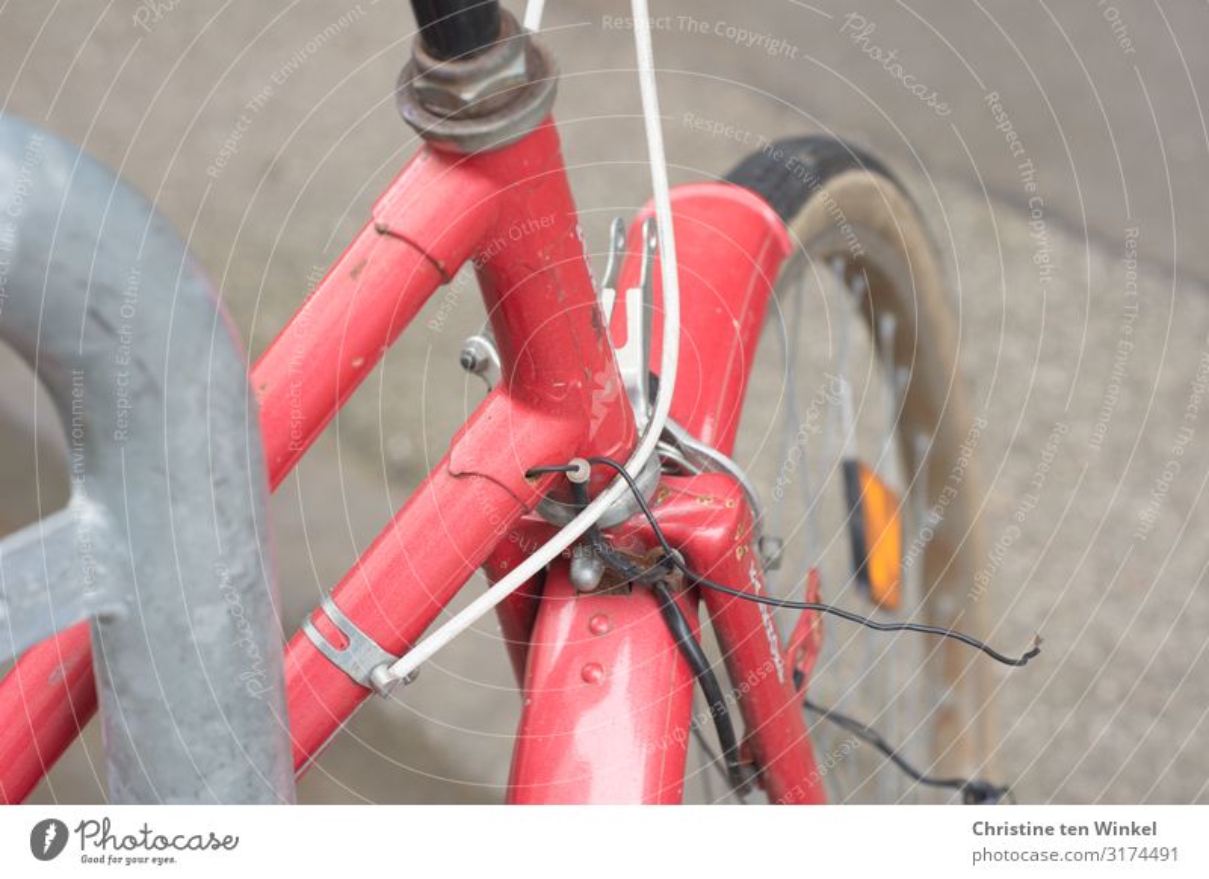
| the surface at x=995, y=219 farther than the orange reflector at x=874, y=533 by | 41.9cm. |
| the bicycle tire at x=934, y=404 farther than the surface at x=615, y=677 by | 37.4cm. |
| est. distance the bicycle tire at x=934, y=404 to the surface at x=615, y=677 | 44.0cm. |
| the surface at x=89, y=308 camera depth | 61.8cm. |
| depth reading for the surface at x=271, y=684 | 66.9cm. |
